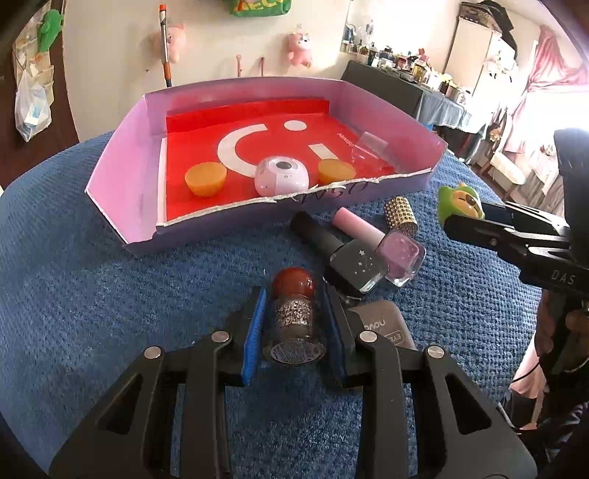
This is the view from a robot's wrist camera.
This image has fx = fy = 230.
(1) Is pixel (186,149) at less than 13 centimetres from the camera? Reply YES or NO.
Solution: NO.
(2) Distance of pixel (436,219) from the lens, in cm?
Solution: 21.0 centimetres.
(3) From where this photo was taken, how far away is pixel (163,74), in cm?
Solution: 86.9 centimetres.
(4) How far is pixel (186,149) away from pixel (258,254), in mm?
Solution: 174 millimetres.
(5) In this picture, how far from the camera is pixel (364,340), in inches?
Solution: 2.8 inches.
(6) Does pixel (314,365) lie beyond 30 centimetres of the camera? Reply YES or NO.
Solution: NO.
